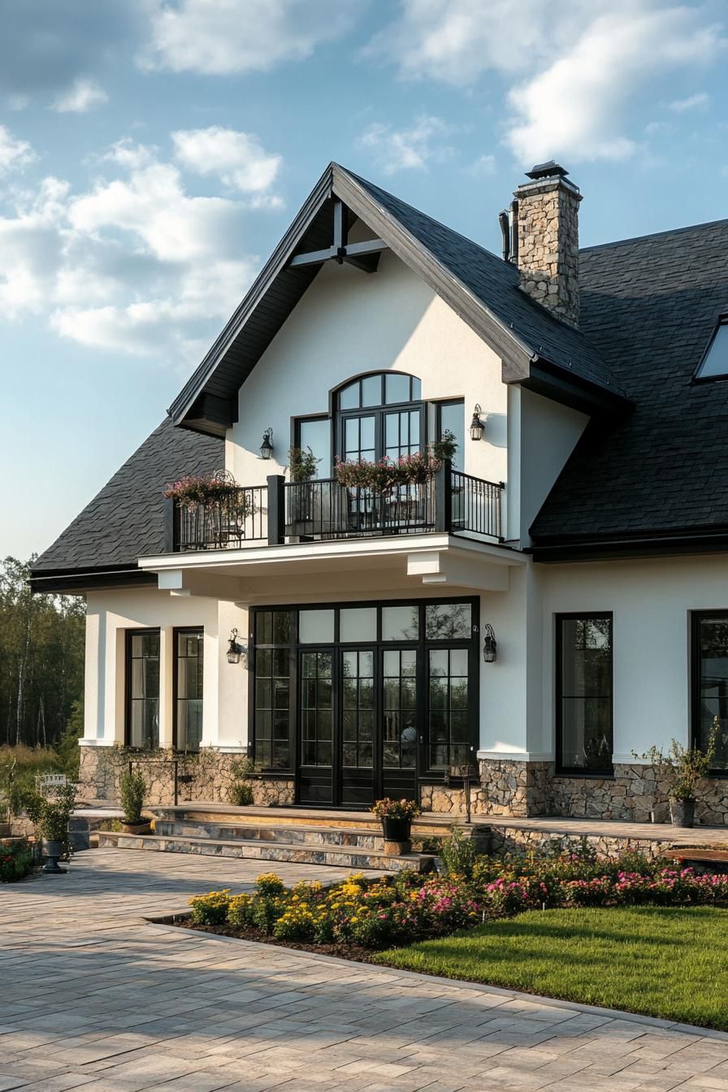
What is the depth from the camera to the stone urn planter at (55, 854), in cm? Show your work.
Opposite edges: (54, 840), (54, 874)
Real span across the line of sight ≈ 35.6 cm
Span in the image = 874 - 840 = 34 px
Focal length ≈ 1220 px
Distance = focal length × real span / span in the image = 1220 × 35.6 / 34 = 1277.4 cm
